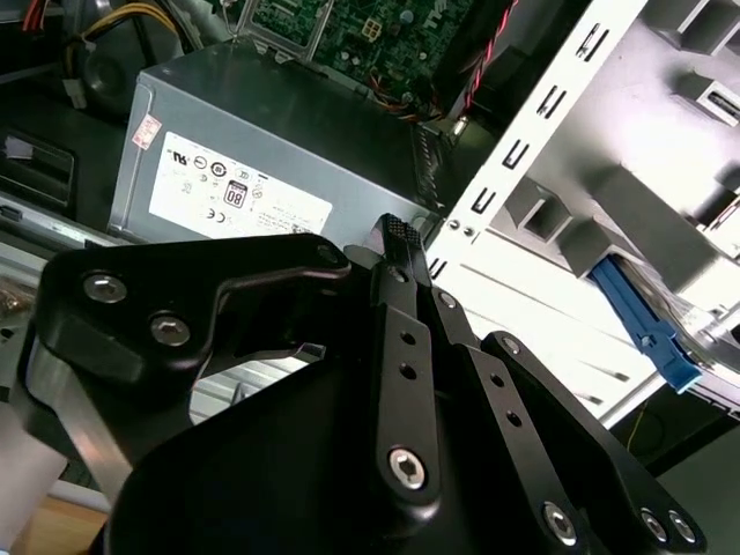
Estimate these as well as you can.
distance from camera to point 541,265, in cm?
Maybe 40.4cm.

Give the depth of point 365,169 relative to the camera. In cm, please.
Estimated at 21.1cm.

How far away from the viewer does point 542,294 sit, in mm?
Roughly 421mm from the viewpoint.

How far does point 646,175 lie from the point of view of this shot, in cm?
It's roughly 34.9cm from the lens.

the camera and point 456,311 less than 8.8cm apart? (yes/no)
no

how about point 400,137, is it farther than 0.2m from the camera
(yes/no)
yes

